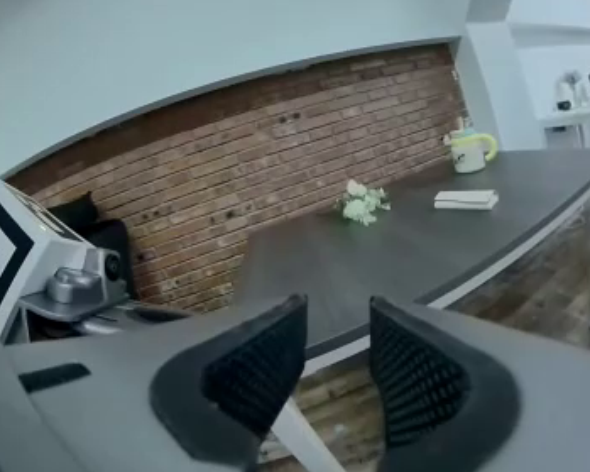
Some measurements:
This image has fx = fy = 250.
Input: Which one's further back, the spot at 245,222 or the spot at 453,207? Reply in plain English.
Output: Out of the spot at 245,222 and the spot at 453,207, the one further from the camera is the spot at 245,222.
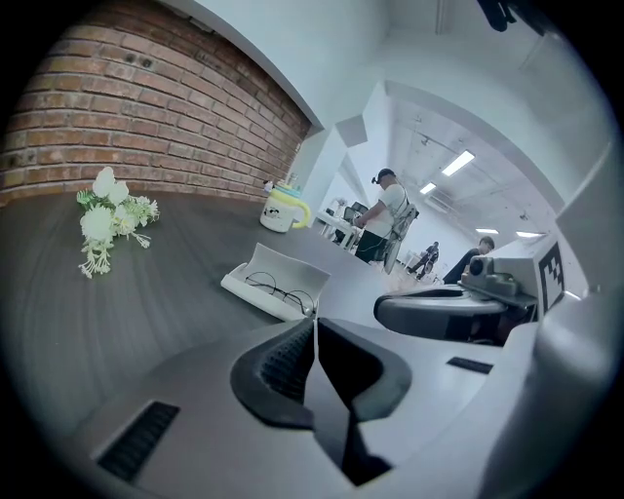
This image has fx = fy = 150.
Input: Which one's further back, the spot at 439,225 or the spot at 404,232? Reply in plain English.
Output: Out of the spot at 439,225 and the spot at 404,232, the one further from the camera is the spot at 439,225.
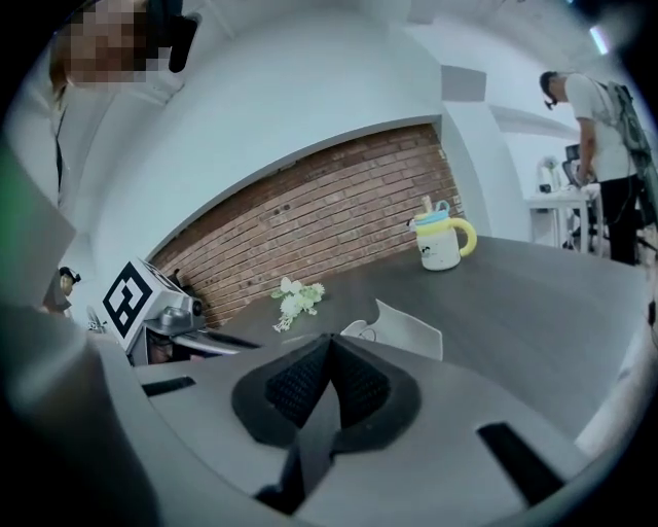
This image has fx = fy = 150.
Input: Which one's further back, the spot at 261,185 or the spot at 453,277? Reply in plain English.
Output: Out of the spot at 261,185 and the spot at 453,277, the one further from the camera is the spot at 261,185.
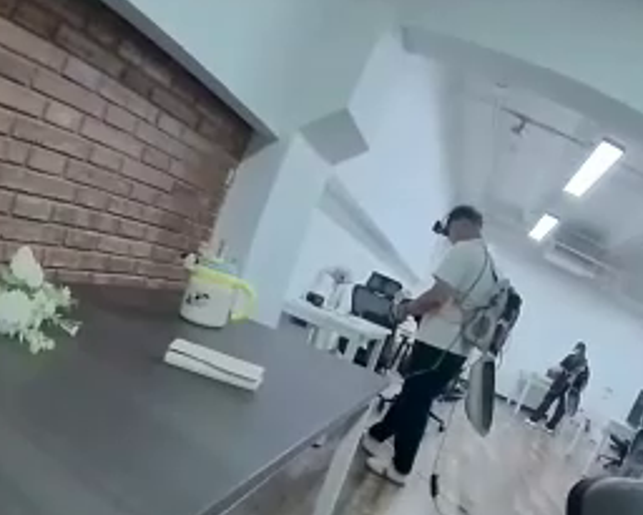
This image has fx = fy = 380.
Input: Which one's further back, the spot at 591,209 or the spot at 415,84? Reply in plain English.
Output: Out of the spot at 591,209 and the spot at 415,84, the one further from the camera is the spot at 591,209.
